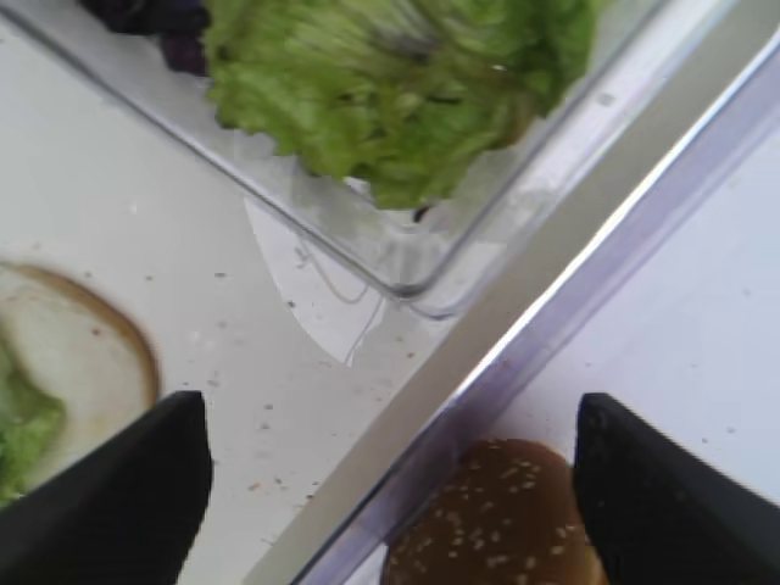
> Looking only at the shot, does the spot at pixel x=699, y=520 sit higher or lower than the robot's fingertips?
In the shot, the spot at pixel x=699, y=520 appears lower than the robot's fingertips.
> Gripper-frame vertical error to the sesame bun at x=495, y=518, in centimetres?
It's 5.3 centimetres down in the gripper's frame.
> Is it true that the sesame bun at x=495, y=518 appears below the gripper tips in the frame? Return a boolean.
True.
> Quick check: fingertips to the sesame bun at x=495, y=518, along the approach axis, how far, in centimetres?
About 3.4 centimetres, forward only.
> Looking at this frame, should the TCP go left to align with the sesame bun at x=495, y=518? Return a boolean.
False
